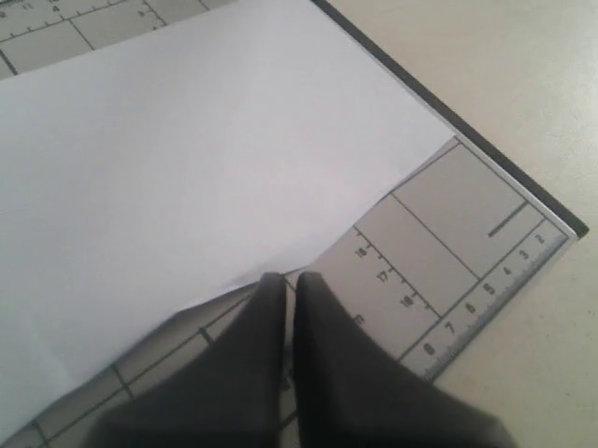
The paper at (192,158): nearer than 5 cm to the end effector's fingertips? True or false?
false
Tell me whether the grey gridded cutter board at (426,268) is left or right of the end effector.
Looks like right.
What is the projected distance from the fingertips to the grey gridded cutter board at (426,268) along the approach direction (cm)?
2.2 cm from the fingertips.
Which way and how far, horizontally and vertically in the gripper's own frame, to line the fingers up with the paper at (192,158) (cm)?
The gripper should go 3.3 cm to the left and 3.1 cm up.
